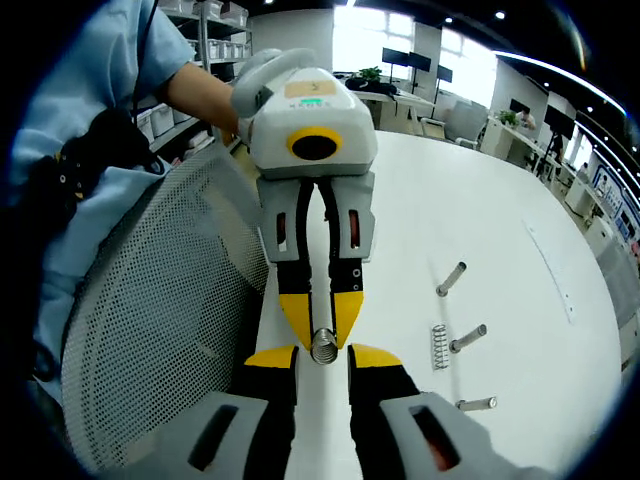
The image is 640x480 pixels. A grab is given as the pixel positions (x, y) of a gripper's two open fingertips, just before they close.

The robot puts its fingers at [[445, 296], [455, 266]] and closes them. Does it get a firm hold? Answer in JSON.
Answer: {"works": true}

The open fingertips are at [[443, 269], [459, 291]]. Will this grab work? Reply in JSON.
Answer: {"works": true}

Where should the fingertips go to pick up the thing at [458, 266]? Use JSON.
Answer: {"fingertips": [[438, 266], [464, 294]]}

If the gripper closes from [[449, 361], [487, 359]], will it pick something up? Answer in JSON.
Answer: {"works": false, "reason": "misses"}

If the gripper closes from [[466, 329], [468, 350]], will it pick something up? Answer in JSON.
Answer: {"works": true}

